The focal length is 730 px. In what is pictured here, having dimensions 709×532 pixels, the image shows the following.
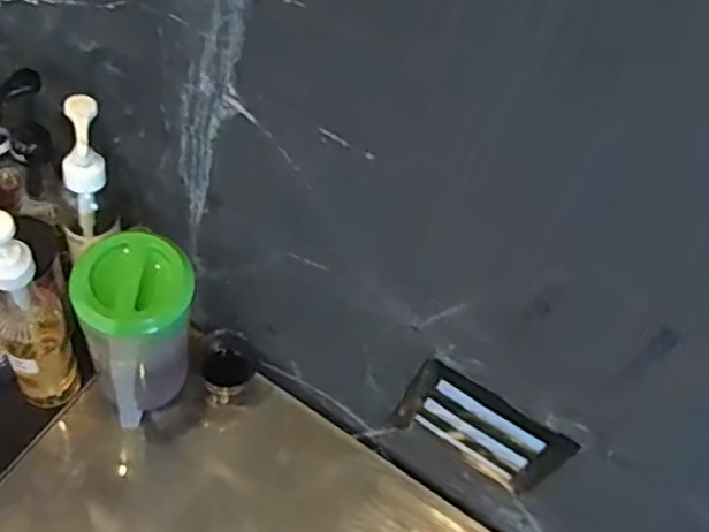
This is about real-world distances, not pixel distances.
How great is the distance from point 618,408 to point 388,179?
0.879ft

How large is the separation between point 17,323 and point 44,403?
0.178 meters

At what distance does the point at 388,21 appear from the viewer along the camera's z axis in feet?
1.558

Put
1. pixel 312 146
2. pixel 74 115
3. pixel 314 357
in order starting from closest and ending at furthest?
pixel 312 146 → pixel 74 115 → pixel 314 357

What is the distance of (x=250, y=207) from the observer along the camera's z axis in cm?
71.5

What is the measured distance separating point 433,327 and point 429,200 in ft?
0.529

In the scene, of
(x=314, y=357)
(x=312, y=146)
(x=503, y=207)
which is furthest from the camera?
(x=314, y=357)

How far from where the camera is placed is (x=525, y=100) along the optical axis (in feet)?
1.561

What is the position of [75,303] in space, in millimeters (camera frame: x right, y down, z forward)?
(-291, 37, 721)

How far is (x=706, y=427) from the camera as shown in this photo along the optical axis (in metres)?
0.610

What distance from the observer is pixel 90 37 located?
65.9cm

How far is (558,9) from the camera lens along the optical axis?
424 mm

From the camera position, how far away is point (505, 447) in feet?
2.517

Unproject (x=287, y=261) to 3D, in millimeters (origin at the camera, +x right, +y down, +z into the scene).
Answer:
(-74, -7, 754)

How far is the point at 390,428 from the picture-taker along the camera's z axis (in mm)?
886

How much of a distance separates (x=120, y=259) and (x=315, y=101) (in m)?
0.301

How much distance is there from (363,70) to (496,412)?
14.77 inches

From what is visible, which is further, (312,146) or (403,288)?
(403,288)

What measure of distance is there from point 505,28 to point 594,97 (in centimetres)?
6.7

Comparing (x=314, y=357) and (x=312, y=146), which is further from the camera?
(x=314, y=357)

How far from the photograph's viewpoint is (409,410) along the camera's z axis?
2.678 feet

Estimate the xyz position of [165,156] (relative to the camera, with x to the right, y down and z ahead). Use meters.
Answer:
(-0.198, -0.115, 0.725)
